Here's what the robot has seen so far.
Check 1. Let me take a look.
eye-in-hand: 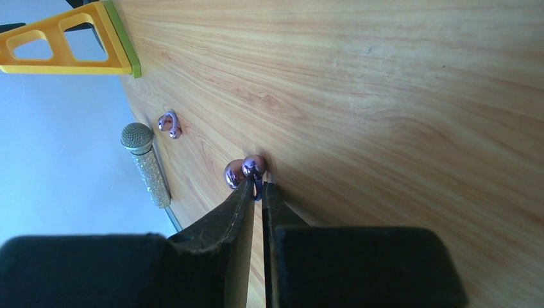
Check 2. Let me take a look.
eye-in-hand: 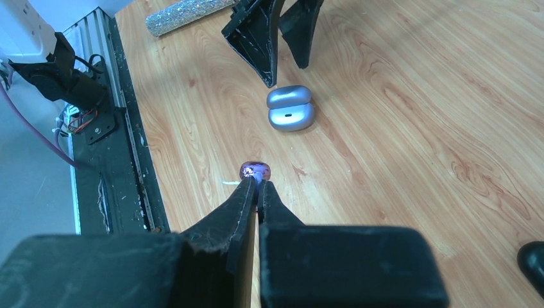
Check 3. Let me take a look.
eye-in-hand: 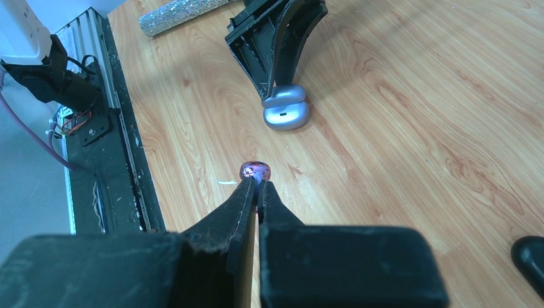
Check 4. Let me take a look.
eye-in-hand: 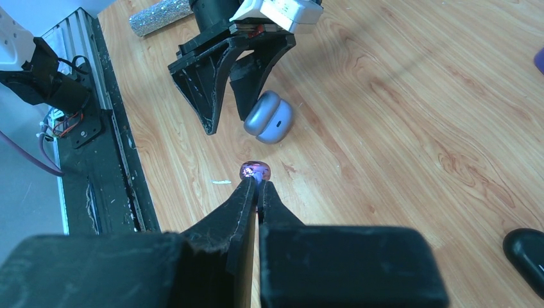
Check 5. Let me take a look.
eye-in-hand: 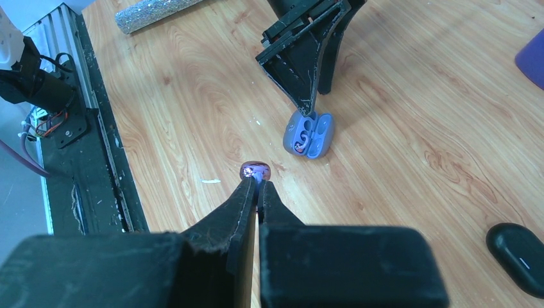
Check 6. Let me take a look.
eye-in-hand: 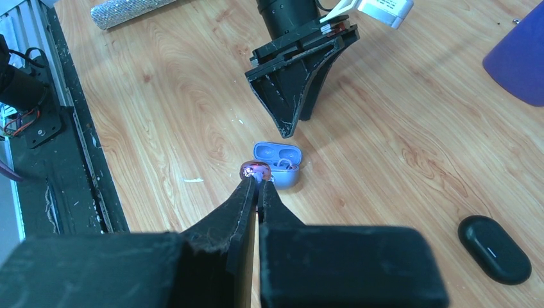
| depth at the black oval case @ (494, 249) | 260 millimetres |
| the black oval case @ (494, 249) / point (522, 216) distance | 57 millimetres |
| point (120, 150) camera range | 427 millimetres |
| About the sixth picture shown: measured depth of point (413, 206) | 307 millimetres |
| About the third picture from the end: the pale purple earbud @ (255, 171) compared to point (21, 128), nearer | The pale purple earbud @ (255, 171) |
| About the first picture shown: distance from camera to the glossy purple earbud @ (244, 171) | 148 millimetres |
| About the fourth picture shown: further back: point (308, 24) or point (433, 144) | Point (433, 144) |
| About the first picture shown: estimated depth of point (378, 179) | 84 millimetres |
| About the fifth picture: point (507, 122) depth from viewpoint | 302 millimetres |
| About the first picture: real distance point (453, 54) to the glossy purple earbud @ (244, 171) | 110 millimetres |
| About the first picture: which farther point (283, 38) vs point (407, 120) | Point (283, 38) |
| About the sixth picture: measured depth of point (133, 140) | 428 millimetres |
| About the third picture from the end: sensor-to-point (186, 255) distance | 38 millimetres |
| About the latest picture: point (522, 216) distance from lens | 281 millimetres |
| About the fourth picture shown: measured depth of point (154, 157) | 442 millimetres |
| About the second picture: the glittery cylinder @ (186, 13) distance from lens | 523 millimetres |
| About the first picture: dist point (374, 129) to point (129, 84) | 520 millimetres |
